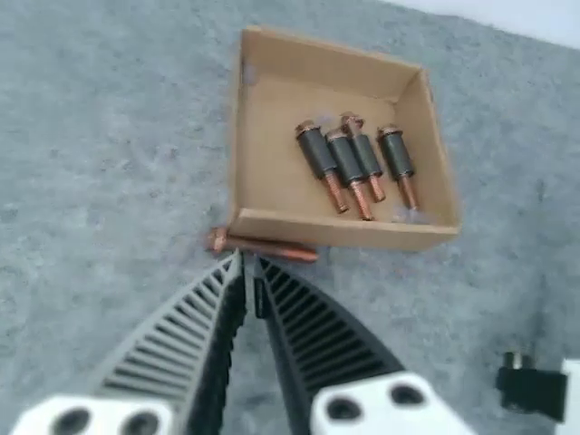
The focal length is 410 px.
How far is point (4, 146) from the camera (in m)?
0.259
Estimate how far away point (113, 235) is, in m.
0.250
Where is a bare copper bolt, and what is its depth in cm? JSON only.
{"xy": [264, 247], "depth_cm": 26.4}
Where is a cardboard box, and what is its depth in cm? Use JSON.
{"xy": [337, 232], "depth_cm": 26.3}
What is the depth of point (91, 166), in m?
0.269
